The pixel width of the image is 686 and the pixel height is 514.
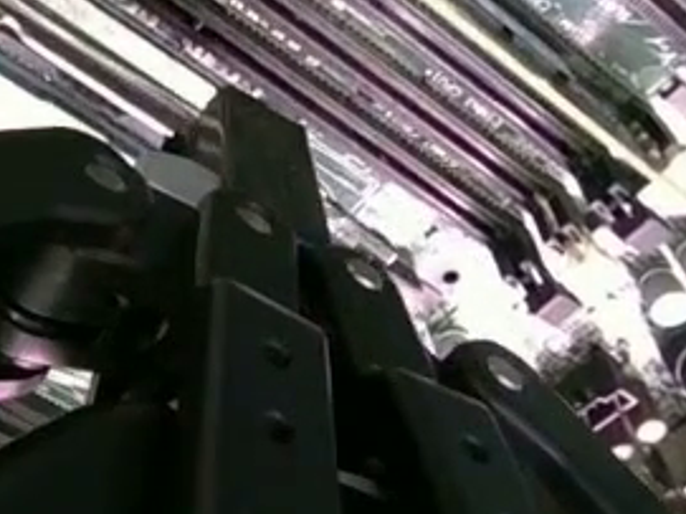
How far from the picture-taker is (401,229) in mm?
195

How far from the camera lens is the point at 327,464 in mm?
85

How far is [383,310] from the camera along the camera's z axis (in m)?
0.124

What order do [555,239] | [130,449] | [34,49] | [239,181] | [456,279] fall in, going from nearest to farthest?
[130,449], [239,181], [34,49], [555,239], [456,279]

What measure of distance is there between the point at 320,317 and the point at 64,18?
7.5 centimetres

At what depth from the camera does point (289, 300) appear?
0.109m

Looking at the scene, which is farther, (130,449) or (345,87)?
(345,87)

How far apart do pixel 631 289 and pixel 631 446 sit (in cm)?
3.5

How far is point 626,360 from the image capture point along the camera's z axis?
221 millimetres

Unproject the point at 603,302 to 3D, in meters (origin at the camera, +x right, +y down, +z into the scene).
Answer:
(0.051, 0.009, 0.212)

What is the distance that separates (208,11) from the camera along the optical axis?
0.162 metres

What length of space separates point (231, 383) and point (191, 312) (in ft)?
0.045

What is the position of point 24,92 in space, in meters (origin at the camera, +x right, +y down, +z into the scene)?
(-0.053, -0.028, 0.161)

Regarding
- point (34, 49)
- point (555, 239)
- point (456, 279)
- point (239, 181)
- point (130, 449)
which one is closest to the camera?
point (130, 449)

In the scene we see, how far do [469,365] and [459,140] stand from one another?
0.216 feet

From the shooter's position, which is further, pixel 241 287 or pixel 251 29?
pixel 251 29

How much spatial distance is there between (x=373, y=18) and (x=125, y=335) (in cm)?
8.0

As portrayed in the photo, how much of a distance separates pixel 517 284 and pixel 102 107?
0.081 m

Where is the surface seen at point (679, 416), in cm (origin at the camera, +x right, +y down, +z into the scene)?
(7.1, 3.4, 23.2)

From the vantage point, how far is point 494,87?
177mm

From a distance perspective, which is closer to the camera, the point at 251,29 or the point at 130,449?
the point at 130,449

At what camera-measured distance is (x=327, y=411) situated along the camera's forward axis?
3.63 inches

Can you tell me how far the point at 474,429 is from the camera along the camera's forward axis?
10.1cm
